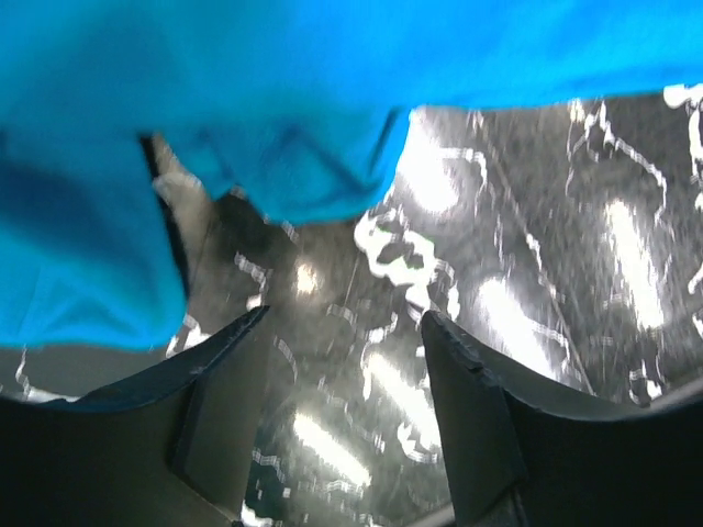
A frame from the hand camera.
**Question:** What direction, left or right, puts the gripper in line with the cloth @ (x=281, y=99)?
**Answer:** left

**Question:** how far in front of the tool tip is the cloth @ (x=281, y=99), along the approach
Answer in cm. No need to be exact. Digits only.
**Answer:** 2

